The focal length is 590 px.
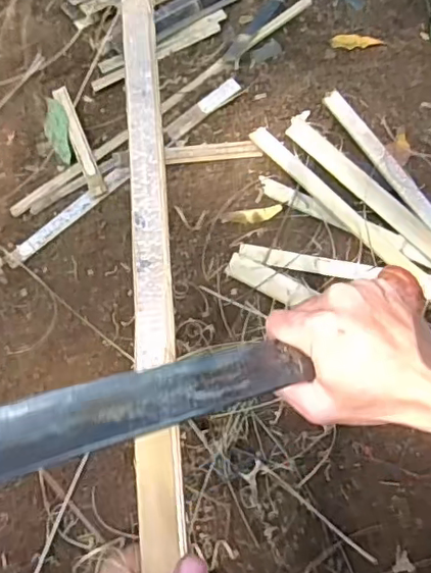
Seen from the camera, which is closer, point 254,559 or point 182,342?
point 254,559

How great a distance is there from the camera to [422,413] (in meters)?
0.353

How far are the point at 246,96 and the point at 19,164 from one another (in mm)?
422

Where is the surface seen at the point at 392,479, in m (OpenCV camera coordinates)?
(0.239, 0.258, 0.784)

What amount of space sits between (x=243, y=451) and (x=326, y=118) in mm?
586

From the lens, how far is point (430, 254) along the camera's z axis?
87.6 cm

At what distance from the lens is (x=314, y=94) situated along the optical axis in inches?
41.16

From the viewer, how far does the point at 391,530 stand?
75.6 cm

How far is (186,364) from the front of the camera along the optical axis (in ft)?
1.172

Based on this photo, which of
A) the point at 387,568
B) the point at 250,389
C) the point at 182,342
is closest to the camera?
the point at 250,389

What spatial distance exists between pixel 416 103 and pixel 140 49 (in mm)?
795

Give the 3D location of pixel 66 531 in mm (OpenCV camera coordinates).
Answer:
(-193, 324, 817)

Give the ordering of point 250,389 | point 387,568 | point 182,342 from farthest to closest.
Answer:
point 182,342 → point 387,568 → point 250,389

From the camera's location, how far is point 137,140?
0.408 metres

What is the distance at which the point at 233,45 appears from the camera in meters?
1.047

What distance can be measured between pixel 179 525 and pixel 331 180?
2.381 feet

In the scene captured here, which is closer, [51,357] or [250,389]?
[250,389]

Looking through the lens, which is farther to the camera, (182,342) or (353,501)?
(182,342)

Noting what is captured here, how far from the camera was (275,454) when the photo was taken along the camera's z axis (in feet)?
2.663

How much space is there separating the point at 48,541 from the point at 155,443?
1.841 ft

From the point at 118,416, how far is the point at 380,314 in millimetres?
168

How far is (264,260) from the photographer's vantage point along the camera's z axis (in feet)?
3.055

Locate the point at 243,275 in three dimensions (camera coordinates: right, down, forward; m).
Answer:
(0.047, -0.018, 0.921)
